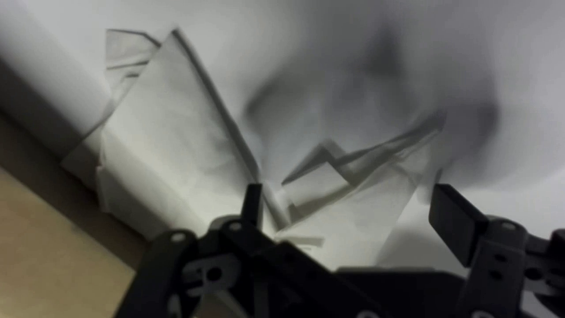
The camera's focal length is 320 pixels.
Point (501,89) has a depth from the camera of 12.6 cm.
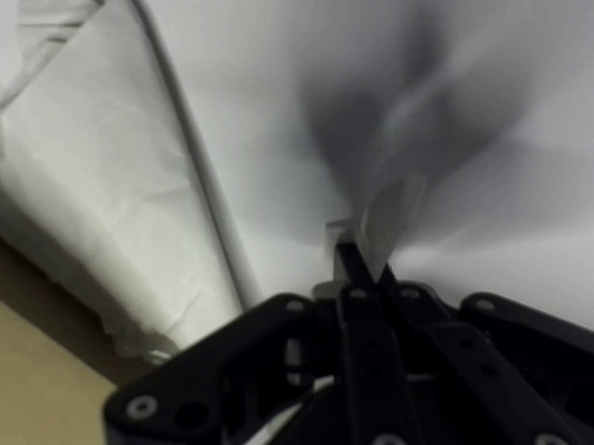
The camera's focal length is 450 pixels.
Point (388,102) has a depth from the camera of 13.2 cm.
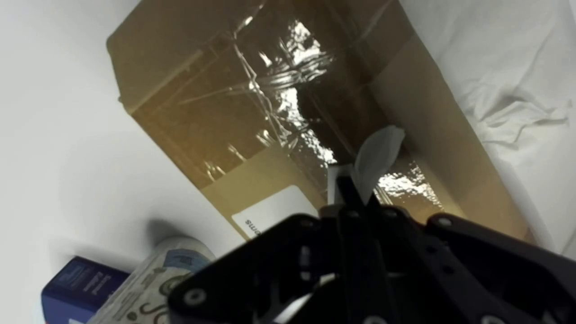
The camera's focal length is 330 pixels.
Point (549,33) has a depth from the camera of 16.1 cm.
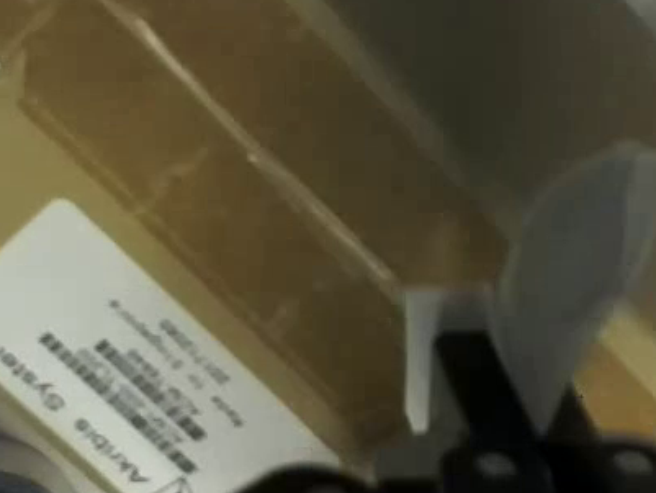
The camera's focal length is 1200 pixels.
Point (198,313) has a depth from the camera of 21.4 cm.
